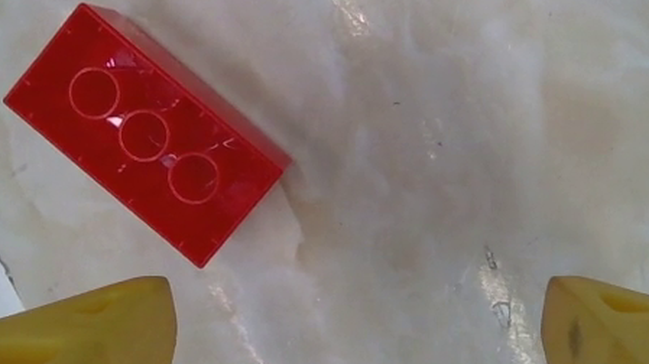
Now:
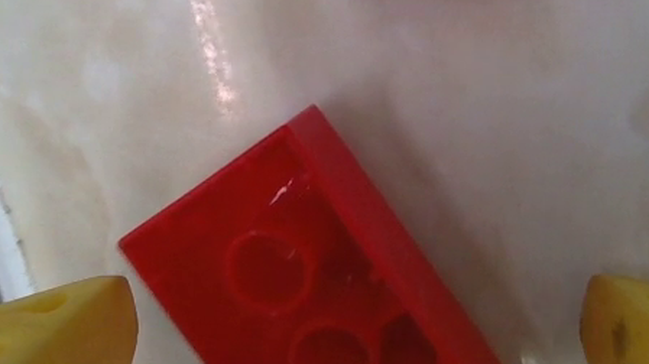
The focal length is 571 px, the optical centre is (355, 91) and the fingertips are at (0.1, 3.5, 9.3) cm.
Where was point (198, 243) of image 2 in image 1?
[51, 88]
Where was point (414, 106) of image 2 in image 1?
out of view
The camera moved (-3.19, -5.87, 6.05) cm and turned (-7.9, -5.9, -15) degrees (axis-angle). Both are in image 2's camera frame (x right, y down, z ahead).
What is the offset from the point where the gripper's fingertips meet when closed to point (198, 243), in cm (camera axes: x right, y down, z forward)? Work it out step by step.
Match in image 1: (51, 88)
Lens distortion: small
Corrected for the turn = (51, 88) rotated by (7.9, 5.9, 15) degrees = (138, -58)
Shift in y = -58 - 243 = -301 px
Pixels from centre = -58 - 91 = -149 px
Depth = (focal length * move down - pixels from centre * move ahead) / shift = (571 * (-5.87) - (-149) * 6.05) / (-301) = (-3351.77 - (-901.45)) / (-301) = -2450.32 / (-301) = 8.1 cm
Right of the camera = (x - centre x) * depth / focal length = (198 - 355) * 8.1 / 571 = -2.2 cm
Down from the camera = (y - centre y) * depth / focal length = (243 - 91) * 8.1 / 571 = 2.2 cm
Offset = (right, down, depth) - fingertips = (-2.2, 2.2, 8.1) - (0.1, 3.5, 9.3) = (-2.3, -1.3, -1.2) cm
Between the fingers? maybe
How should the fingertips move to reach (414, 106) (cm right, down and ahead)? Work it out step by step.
Match in image 1: out of view, so can't triangulate
Depth by eye ≈ 9.5 cm
Right of the camera = (x - centre x) * depth / focal length = (414 - 355) * 9.5 / 571 = 1.0 cm
Down from the camera = (y - centre y) * depth / focal length = (106 - 91) * 9.5 / 571 = 0.2 cm
Offset = (right, down, depth) - fingertips = (1.0, 0.2, 9.5) - (0.1, 3.5, 9.3) = (0.9, -3.3, 0.2) cm
Between the fingers? no
